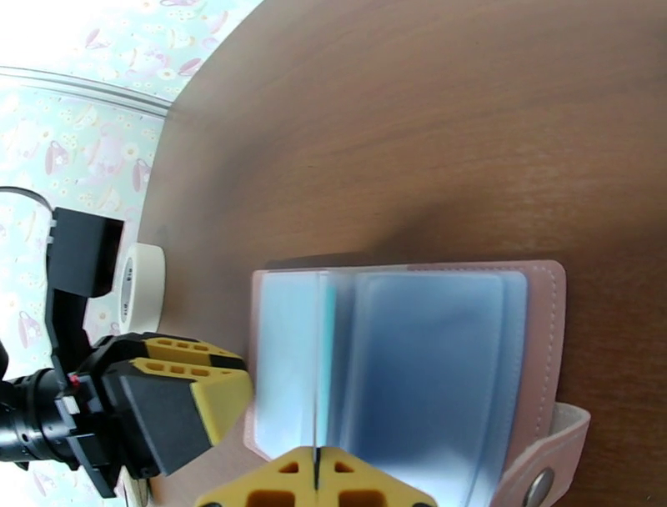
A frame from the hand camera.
After exchanging the two side halves of this picture, would the left half contain the white roll?
no
Nudging the white roll so it sits further from the image's vertical centre line means moving it which way, right or left?
left
